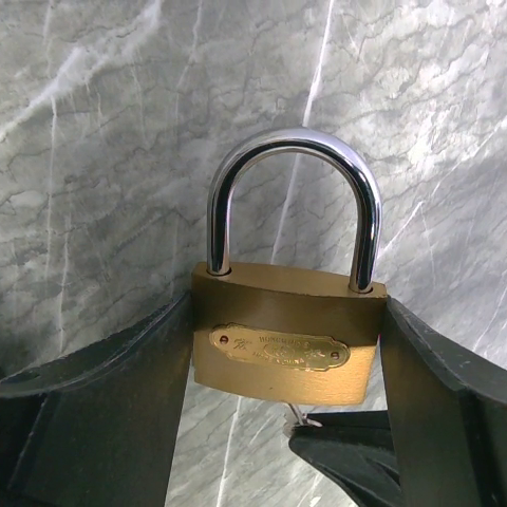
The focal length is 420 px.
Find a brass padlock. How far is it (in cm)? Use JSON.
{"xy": [287, 335], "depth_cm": 14.0}
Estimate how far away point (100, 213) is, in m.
0.123
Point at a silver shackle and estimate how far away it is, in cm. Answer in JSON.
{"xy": [305, 142], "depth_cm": 11.4}
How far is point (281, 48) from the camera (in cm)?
13.5
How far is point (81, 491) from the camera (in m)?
0.074
